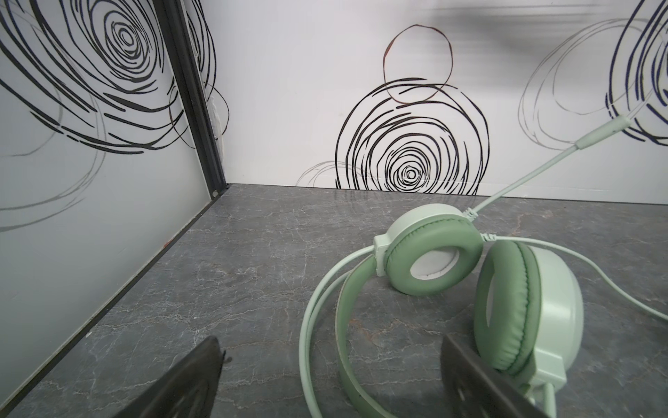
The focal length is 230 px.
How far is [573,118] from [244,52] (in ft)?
2.031

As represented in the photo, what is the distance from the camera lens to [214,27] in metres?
0.422

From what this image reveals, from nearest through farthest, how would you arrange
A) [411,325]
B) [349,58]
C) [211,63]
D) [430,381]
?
1. [430,381]
2. [411,325]
3. [349,58]
4. [211,63]

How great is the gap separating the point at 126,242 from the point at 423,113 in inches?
21.12

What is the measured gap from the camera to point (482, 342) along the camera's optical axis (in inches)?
7.79

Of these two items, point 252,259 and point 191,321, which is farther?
point 252,259

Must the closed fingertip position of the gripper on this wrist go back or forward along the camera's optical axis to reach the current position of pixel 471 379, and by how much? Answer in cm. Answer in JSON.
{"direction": "back", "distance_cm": 2.5}

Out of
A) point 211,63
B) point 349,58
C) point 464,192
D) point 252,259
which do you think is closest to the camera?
point 252,259

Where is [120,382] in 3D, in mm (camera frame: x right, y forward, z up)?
(-179, 197, -135)

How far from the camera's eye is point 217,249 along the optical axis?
332 millimetres

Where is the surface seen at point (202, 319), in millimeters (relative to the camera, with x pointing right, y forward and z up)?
(-136, 245, -105)

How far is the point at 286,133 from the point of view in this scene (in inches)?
19.55

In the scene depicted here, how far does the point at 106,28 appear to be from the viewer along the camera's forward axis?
307mm

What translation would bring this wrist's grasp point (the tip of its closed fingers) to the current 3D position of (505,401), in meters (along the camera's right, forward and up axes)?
(0.044, -0.037, 0.007)

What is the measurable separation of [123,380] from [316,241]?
23.4 cm

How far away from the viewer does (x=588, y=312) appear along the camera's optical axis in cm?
25.5

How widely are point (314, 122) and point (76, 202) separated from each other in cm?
37.4

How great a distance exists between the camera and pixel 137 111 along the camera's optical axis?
352 millimetres

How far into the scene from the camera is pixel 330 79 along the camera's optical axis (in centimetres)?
44.2

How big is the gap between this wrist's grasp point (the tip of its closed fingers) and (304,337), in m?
0.120

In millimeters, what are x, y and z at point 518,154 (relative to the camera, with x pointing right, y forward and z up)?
(375, 466, 108)

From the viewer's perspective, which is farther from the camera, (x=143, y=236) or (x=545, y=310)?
(x=143, y=236)

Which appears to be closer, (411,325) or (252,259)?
(411,325)

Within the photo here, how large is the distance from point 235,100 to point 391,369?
0.506 metres

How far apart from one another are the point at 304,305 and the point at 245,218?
201 mm

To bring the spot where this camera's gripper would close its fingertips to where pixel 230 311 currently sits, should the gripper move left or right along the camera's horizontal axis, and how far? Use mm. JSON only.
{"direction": "left", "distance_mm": 109}

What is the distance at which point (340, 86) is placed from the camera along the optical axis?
44.6cm
